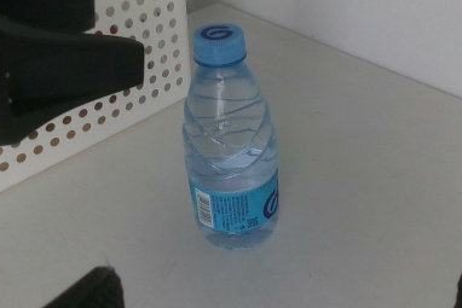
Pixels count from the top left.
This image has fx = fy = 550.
object width the bottle:
61 mm.
distant one of the bottle, the dustbin:
The dustbin.
